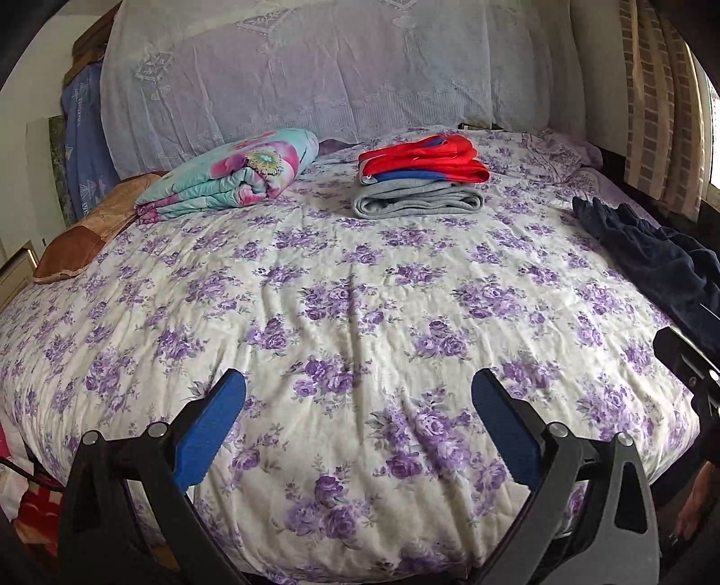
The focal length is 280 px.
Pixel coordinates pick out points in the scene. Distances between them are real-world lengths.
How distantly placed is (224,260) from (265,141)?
0.47 metres

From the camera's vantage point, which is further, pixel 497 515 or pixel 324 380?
pixel 324 380

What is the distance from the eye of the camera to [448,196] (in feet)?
1.46

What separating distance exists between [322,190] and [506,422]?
59.0 cm

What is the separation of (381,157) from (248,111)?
2.131 ft

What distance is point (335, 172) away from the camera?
708 mm

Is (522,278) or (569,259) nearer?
(522,278)

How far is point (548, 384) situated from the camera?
167 mm

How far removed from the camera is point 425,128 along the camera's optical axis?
0.73 meters

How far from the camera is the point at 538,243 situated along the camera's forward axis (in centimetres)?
35.5

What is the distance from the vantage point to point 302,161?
0.67m

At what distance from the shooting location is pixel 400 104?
2.351 feet

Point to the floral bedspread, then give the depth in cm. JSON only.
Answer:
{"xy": [338, 293], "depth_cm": 28.9}

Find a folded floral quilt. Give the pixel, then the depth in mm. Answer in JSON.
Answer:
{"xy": [234, 176], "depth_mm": 511}

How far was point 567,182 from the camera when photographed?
613 millimetres

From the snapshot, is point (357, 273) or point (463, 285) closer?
point (463, 285)

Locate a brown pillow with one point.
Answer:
(85, 238)

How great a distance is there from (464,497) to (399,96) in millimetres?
945

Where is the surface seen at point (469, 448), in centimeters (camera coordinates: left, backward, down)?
(-7.0, -14.5, 9.6)

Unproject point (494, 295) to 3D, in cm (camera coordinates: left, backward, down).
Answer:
(-14.0, -26.0, 0.0)
